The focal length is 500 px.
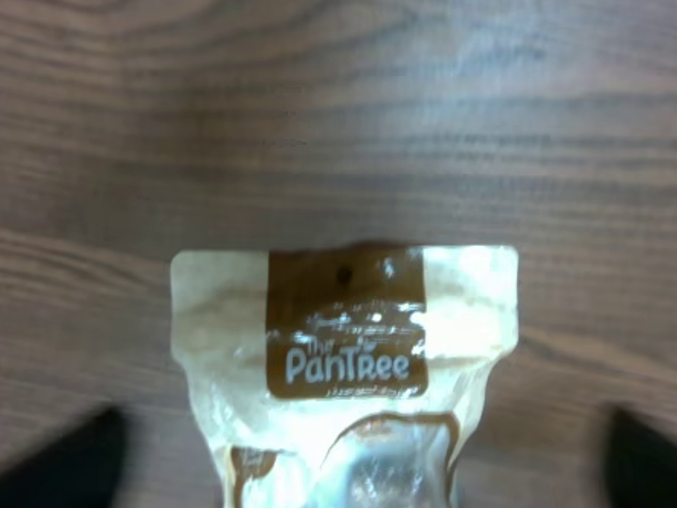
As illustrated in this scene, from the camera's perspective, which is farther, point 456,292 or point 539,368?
point 539,368

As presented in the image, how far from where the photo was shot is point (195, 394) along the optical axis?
0.232 m

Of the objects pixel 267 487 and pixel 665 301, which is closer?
pixel 665 301

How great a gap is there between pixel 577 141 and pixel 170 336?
0.671 ft

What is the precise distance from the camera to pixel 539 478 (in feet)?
0.861

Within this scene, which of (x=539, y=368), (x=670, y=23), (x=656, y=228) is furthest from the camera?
(x=539, y=368)

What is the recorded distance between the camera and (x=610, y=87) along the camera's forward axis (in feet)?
0.655

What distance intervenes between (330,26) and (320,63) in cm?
1.4

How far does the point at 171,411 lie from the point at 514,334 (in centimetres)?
17.2

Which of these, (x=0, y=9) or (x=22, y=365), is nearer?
(x=0, y=9)

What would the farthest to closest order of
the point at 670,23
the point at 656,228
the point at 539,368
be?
the point at 539,368, the point at 656,228, the point at 670,23

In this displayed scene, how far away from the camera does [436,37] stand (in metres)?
0.196

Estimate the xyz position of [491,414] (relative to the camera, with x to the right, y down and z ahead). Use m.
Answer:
(0.078, 0.082, 0.250)

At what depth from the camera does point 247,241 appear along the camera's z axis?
0.223 m

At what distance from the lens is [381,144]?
209 mm

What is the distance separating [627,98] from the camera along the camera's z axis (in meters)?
0.201

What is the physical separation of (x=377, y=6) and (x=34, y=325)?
21.1 centimetres

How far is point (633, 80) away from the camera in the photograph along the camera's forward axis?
199 mm

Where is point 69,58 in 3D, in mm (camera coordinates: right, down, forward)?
(-108, -78, 201)

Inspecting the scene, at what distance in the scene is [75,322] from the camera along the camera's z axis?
0.779ft

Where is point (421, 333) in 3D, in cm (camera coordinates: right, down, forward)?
(3.6, 3.4, 21.4)

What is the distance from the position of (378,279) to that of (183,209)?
0.298 ft

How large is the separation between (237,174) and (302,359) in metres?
0.084
